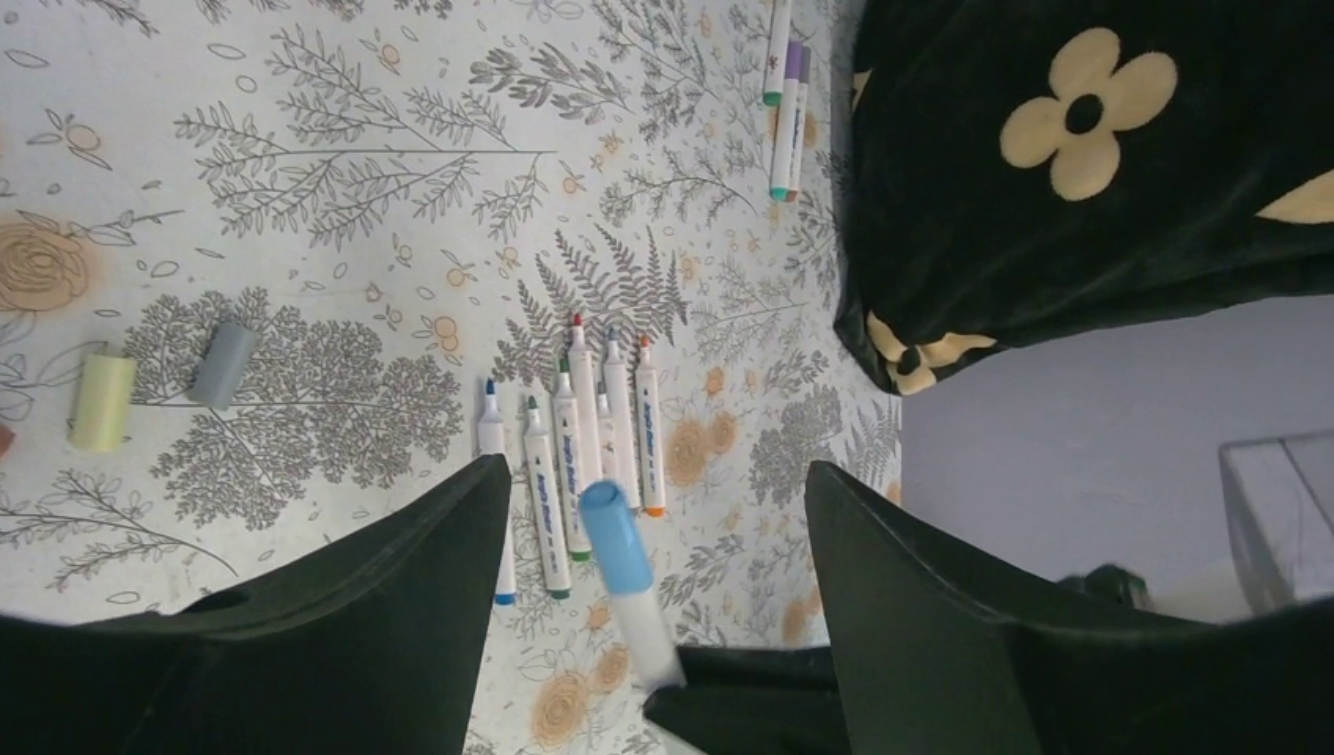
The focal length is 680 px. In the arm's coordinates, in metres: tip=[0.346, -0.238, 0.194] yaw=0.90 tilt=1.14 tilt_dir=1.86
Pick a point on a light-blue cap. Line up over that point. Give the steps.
Light-blue cap: at (609, 522)
Going straight down, the gripper lands at: (302, 421)
Offset right in the picture ≈ 0.003 m
Offset up in the picture ≈ -0.015 m
Picture right, in the arm's axes = (cos(yaw), sin(yaw)) = (cos(0.90), sin(0.90)) = (0.622, 0.783)
Picture up, in the arm's axes = (-sin(yaw), cos(yaw)) = (-0.783, 0.622)
Move = offset right × picture right + offset up × picture up = 0.003 × (0.622, 0.783) + (-0.015) × (-0.783, 0.622) = (0.014, -0.007) m
Target = tip + move = (0.346, -0.238) + (0.014, -0.007) = (0.360, -0.245) m
Distance to move = √(0.014² + (-0.007)²) = 0.016 m
Lined up before moving (within 0.02 m)? 0.016 < 0.02, so yes
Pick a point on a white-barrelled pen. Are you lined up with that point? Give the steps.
White-barrelled pen: at (535, 436)
Going straight down, the gripper lands at: (302, 421)
Offset right in the picture ≈ 0.109 m
Offset up in the picture ≈ -0.014 m
Picture right, in the arm's axes = (cos(yaw), sin(yaw)) = (cos(0.90), sin(0.90)) = (0.622, 0.783)
Picture up, in the arm's axes = (-sin(yaw), cos(yaw)) = (-0.783, 0.622)
Move = offset right × picture right + offset up × picture up = 0.109 × (0.622, 0.783) + (-0.014) × (-0.783, 0.622) = (0.079, 0.077) m
Target = tip + move = (0.346, -0.238) + (0.079, 0.077) = (0.425, -0.161) m
Distance to move = √(0.079² + 0.077²) = 0.110 m
Lined up (within 0.02 m)? 0.110 ≥ 0.02, so no
